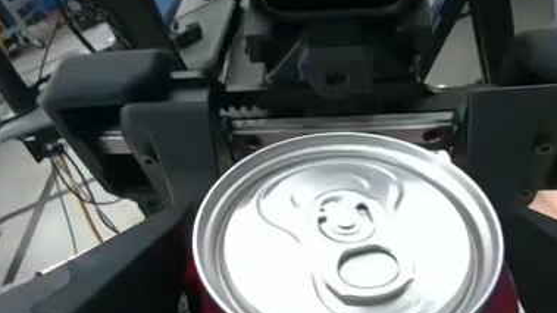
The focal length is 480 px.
The spot at (375, 62) appears at a camera distance of 15 centimetres.
The distance between the camera and the spot at (401, 37) comes out to 15 centimetres.
Relative to the camera, the spot at (410, 215) sits at a depth of 9 centimetres.
